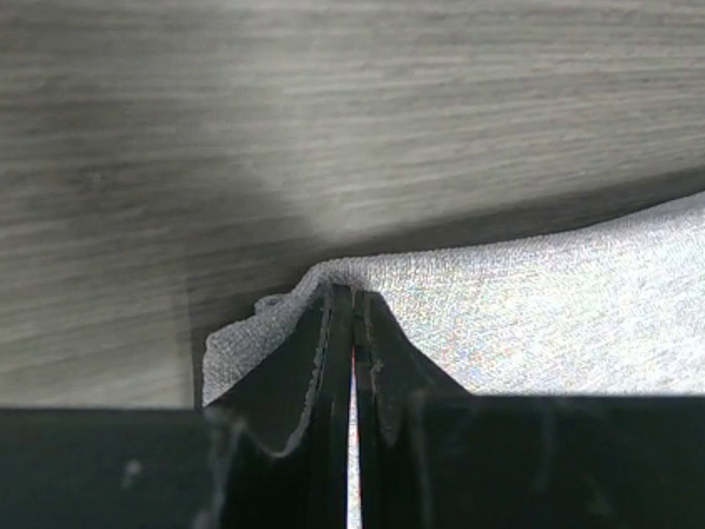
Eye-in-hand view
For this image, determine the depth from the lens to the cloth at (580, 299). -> It's about 199 mm away.
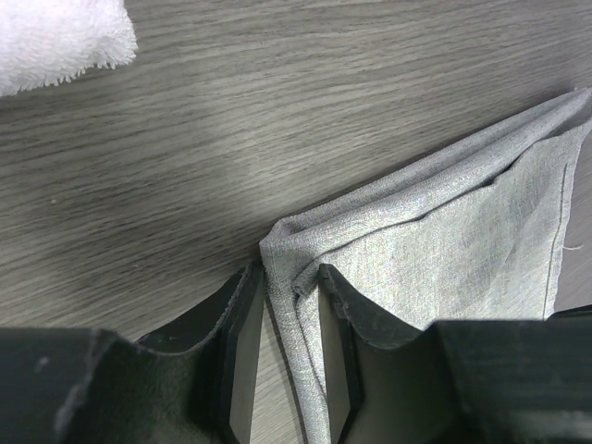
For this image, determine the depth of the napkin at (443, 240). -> It's about 207 mm away.
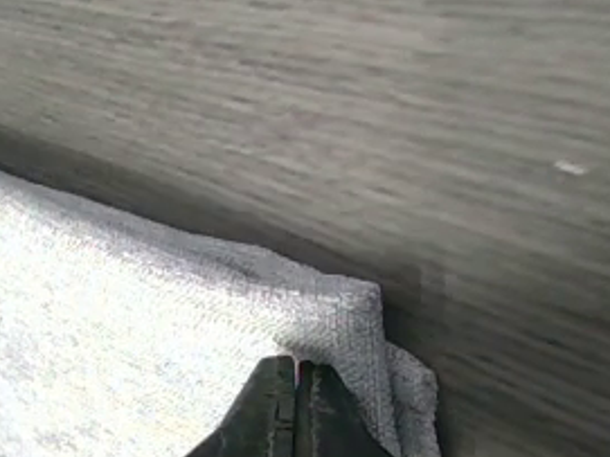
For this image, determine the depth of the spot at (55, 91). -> It's about 207 mm away.
